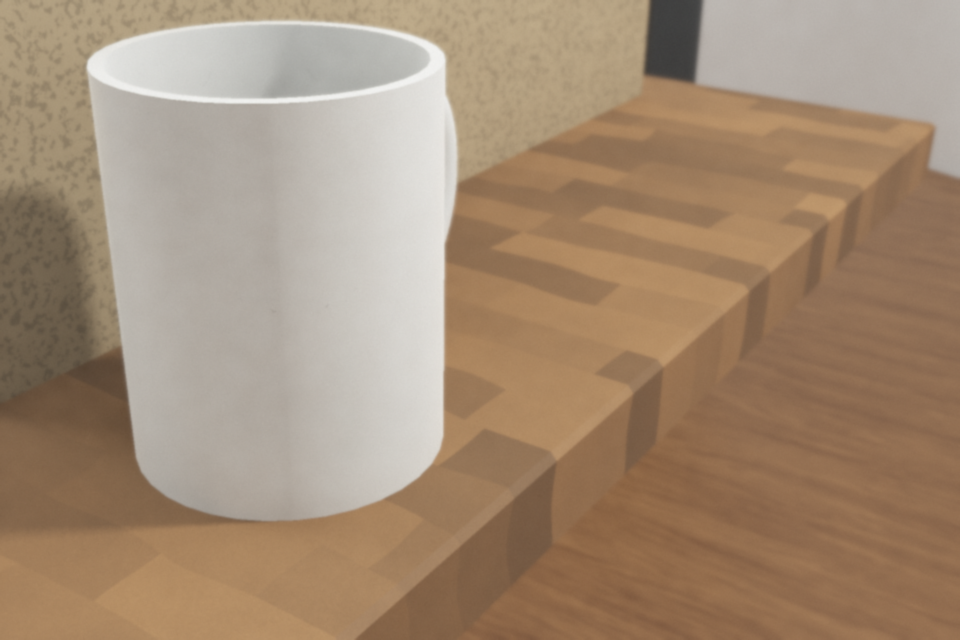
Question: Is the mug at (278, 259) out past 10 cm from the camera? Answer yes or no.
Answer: yes

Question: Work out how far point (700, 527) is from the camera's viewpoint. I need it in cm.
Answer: roughly 178.6 cm

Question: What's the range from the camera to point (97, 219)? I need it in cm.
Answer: roughly 32.4 cm

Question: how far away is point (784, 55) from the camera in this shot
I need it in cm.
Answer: roughly 374.2 cm

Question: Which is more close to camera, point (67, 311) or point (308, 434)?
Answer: point (308, 434)

